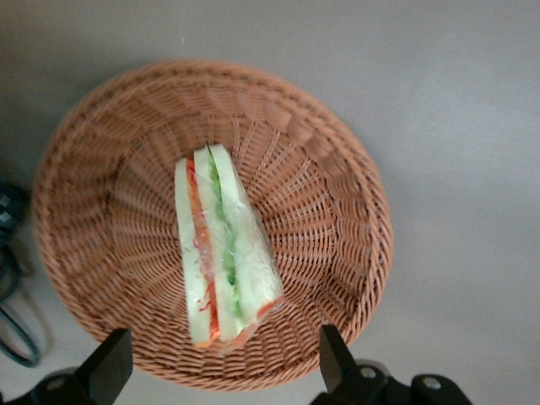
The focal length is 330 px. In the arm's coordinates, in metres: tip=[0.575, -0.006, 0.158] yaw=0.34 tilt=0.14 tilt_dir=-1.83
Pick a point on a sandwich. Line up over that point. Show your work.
Sandwich: pixel (223, 248)
Going straight down, the gripper lands at: (260, 260)
Offset right in the image ≈ -0.024 m
Offset up in the image ≈ 0.010 m
Image right, in the arm's axes = (cos(yaw), sin(yaw)) = (cos(0.34), sin(0.34)) = (0.943, 0.333)
Image up, in the arm's axes = (-sin(yaw), cos(yaw)) = (-0.333, 0.943)
Move = offset right · image right + offset up · image up = -0.024 · (0.943, 0.333) + 0.010 · (-0.333, 0.943) = (-0.026, 0.001) m
New position = tip + move = (0.575, -0.006) + (-0.026, 0.001) = (0.549, -0.005) m
Length of the move = √((-0.026)² + 0.001²) = 0.026 m
Lined up to begin with (within 0.02 m)? 0.026 ≥ 0.02, so no
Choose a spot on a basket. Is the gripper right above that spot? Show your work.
Basket: pixel (337, 212)
Going straight down, the gripper lands at: (260, 260)
Offset right in the image ≈ 0.060 m
Offset up in the image ≈ 0.011 m
Image right, in the arm's axes = (cos(yaw), sin(yaw)) = (cos(0.34), sin(0.34)) = (0.943, 0.333)
Image up, in the arm's axes = (-sin(yaw), cos(yaw)) = (-0.333, 0.943)
Move = offset right · image right + offset up · image up = 0.060 · (0.943, 0.333) + 0.011 · (-0.333, 0.943) = (0.053, 0.030) m
New position = tip + move = (0.575, -0.006) + (0.053, 0.030) = (0.628, 0.024) m
Length of the move = √(0.053² + 0.030²) = 0.061 m
Lined up (within 0.02 m)? 0.061 ≥ 0.02, so no
